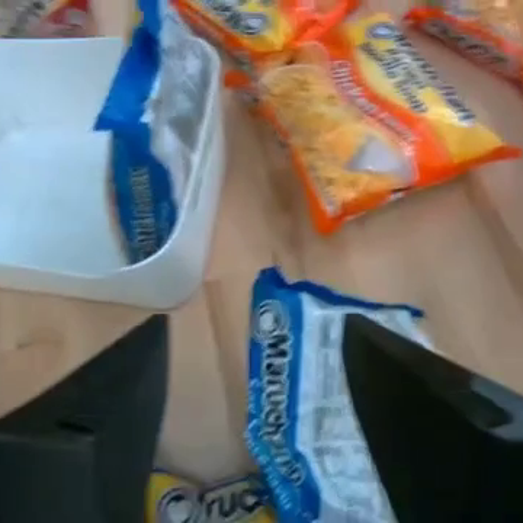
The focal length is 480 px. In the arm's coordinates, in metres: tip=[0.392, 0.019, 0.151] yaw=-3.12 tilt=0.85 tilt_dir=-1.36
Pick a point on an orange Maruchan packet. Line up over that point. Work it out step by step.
Orange Maruchan packet: at (381, 131)
Where the gripper would land: (305, 430)
Gap right in the picture ≈ 0.054 m
Gap up in the picture ≈ 0.148 m
Picture right, in the arm's axes = (cos(yaw), sin(yaw)) = (cos(-3.12), sin(-3.12)) = (-1.000, -0.022)
Picture up, in the arm's axes = (-sin(yaw), cos(yaw)) = (0.022, -1.000)
Move = gap right * picture right + gap up * picture up = 0.054 * (-1.000, -0.022) + 0.148 * (0.022, -1.000) = (-0.051, -0.149) m
Target = tip + move = (0.392, 0.019) + (-0.051, -0.149) = (0.341, -0.130) m
Distance to move = sqrt((-0.051)^2 + (-0.149)^2) = 0.157 m
Already lined up (within 0.02 m)? 0.157 >= 0.02, so no
